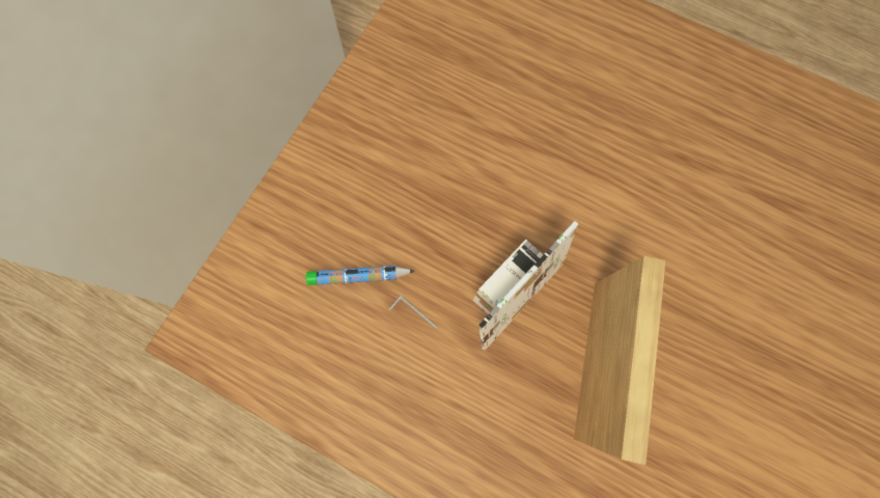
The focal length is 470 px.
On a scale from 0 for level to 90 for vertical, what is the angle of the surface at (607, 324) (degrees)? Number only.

90

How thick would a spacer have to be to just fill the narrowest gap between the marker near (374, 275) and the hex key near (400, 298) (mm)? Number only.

21

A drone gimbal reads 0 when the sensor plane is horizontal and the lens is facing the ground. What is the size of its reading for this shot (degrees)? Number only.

15

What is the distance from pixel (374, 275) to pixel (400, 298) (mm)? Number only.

46

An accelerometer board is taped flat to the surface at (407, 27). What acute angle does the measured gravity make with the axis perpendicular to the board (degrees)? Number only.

0

